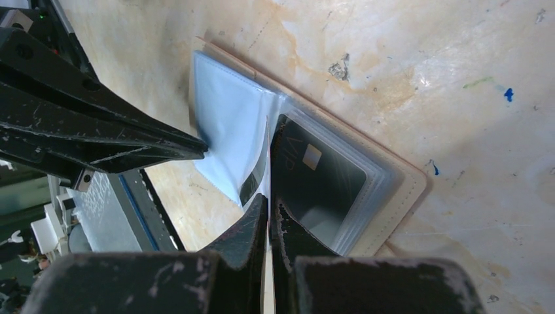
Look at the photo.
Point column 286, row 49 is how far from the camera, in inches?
Roughly 6 in from the viewpoint.
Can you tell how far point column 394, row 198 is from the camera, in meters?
Roughly 0.12 m from the viewpoint.
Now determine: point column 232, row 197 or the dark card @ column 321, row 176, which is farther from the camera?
The more distant is point column 232, row 197.
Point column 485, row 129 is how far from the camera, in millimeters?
95 mm or so.
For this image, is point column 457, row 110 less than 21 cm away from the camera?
Yes
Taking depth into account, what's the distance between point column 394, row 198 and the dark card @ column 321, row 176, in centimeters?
Straight line: 3 cm.
